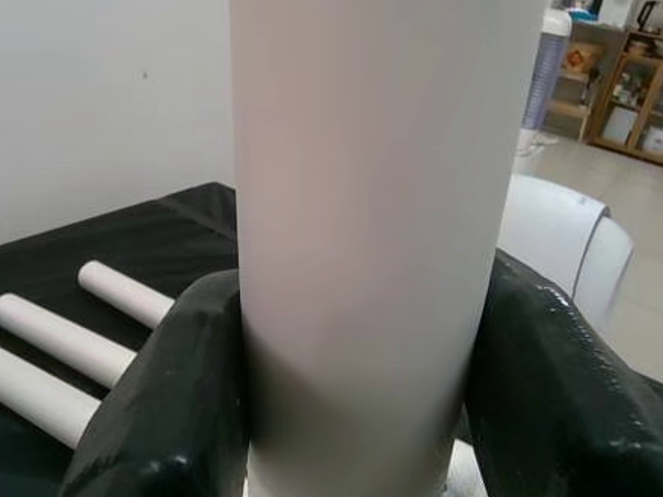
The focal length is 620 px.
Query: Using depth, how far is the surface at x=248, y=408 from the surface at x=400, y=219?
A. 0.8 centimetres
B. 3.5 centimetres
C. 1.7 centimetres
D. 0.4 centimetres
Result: B
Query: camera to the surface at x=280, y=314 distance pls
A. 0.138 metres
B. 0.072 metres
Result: B
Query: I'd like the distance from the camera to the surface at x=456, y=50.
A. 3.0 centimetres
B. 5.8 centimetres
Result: B
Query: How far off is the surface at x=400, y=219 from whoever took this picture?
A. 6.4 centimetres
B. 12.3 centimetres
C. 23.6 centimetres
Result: A
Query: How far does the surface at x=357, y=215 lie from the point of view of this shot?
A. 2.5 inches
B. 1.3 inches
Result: A
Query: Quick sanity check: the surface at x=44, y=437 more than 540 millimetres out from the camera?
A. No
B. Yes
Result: A
